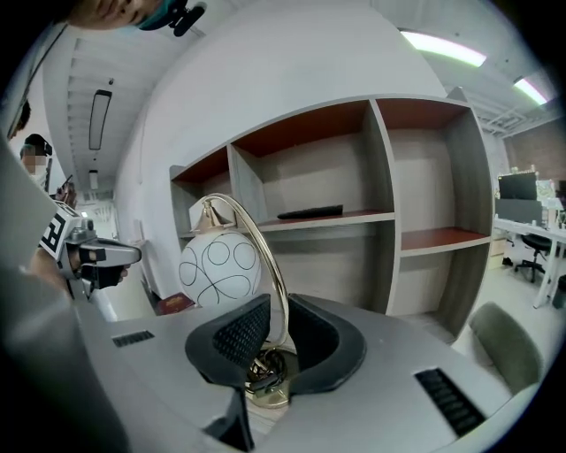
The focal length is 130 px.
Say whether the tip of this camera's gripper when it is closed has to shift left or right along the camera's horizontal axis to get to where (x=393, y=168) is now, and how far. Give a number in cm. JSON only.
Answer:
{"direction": "right", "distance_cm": 18.5}

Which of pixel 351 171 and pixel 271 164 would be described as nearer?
pixel 351 171

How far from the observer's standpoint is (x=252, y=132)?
0.249 meters

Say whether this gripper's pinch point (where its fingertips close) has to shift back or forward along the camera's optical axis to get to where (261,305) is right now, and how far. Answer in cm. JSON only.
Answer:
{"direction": "back", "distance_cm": 1.9}

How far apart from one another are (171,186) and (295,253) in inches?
19.96

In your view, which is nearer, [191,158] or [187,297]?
[191,158]

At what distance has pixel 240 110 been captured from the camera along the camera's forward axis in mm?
378

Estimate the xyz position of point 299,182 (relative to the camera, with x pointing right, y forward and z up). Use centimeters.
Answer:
(4.6, 36.2, 11.9)

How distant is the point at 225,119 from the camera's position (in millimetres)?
409

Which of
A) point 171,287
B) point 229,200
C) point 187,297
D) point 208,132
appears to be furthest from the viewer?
point 171,287

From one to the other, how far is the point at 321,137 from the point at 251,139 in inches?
6.99

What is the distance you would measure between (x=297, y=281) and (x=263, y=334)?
0.343 m

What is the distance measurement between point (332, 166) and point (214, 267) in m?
0.341

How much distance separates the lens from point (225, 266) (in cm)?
15.5

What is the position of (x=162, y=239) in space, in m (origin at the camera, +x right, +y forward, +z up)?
(-0.875, 0.773, -0.103)

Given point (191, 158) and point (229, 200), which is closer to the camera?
point (229, 200)

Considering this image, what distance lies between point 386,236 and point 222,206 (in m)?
0.424

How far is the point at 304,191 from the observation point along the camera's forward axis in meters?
0.360

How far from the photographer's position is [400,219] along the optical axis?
177mm

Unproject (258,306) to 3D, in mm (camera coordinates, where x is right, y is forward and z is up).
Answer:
(-17, 85, -57)

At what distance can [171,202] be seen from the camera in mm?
637

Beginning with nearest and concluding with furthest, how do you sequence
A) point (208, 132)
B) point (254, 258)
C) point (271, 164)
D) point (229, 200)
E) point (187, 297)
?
1. point (229, 200)
2. point (254, 258)
3. point (271, 164)
4. point (208, 132)
5. point (187, 297)

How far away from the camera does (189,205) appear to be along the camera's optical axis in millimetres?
468

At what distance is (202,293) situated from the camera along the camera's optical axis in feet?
0.467

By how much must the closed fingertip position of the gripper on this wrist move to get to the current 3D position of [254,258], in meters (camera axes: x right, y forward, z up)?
(-0.035, 0.086, 0.003)

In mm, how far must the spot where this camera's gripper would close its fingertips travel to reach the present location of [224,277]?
80

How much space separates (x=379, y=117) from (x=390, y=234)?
0.680ft
